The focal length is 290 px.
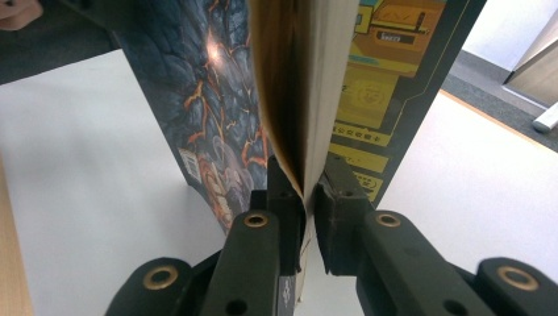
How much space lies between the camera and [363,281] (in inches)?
2.77

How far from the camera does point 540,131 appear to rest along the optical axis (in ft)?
4.270

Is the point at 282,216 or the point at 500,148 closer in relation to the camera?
the point at 282,216

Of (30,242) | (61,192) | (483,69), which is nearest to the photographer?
(30,242)

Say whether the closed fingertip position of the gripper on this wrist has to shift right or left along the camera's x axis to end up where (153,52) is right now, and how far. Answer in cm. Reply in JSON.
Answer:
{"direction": "left", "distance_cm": 8.3}

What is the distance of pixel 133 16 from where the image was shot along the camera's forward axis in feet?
0.479

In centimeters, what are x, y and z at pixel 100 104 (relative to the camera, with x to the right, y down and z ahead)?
(-24.2, -7.2, 38.6)

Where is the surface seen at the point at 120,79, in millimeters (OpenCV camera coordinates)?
(-236, -116, 424)

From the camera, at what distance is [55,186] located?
0.981 feet

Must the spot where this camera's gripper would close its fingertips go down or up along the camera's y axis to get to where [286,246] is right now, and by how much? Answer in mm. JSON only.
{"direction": "down", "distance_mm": 18}

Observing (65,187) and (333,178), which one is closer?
(333,178)

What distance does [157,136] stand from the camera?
34.7 centimetres

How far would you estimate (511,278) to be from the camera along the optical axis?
5.4cm

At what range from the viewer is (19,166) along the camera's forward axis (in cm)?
31.6

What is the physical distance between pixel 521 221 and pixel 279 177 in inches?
12.15

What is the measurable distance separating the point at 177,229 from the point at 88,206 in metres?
0.098

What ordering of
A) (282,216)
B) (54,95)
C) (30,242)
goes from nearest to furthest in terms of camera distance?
(282,216)
(30,242)
(54,95)

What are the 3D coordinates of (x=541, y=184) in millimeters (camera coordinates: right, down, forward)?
(284, 30, 307)

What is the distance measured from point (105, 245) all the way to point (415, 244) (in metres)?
0.276

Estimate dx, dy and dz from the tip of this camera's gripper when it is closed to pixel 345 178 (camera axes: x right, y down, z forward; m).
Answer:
(0.011, 0.000, -0.026)

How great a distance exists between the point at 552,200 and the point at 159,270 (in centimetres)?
38.8

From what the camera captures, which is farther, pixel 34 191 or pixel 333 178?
pixel 34 191

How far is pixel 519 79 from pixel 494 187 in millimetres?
1715

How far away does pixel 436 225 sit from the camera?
0.274m

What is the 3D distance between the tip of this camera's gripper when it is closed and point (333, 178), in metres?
0.027

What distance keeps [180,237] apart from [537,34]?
5.874 feet

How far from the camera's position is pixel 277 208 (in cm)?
7.8
